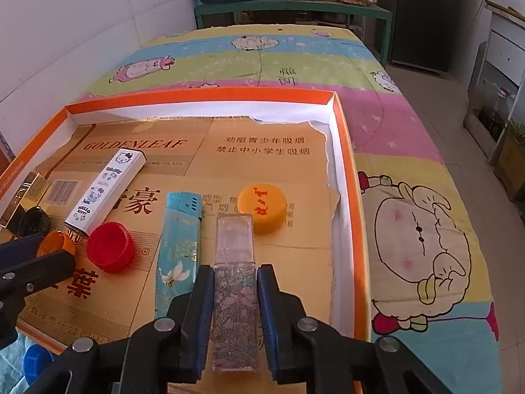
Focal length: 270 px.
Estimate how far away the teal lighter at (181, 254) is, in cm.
14.8
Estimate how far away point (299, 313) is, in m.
0.088
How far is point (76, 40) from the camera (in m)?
0.355
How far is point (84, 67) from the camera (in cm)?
39.4
